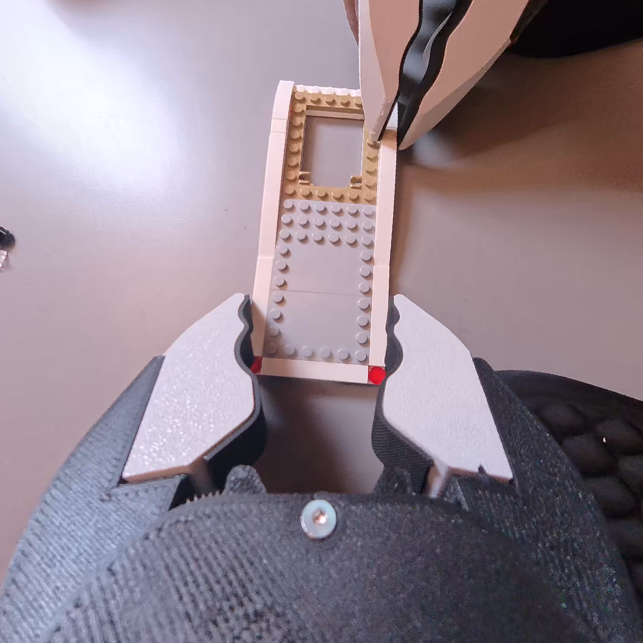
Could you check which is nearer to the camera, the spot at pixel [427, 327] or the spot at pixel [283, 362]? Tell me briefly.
Should be the spot at pixel [427, 327].
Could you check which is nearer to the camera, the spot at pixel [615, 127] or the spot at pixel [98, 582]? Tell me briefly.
Should be the spot at pixel [98, 582].
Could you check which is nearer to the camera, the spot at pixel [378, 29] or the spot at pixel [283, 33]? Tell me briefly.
Should be the spot at pixel [378, 29].
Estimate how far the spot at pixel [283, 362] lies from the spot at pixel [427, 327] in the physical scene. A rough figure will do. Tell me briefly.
Roughly 6 cm.
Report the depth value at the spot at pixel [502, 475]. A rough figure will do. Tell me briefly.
Roughly 6 cm from the viewpoint.
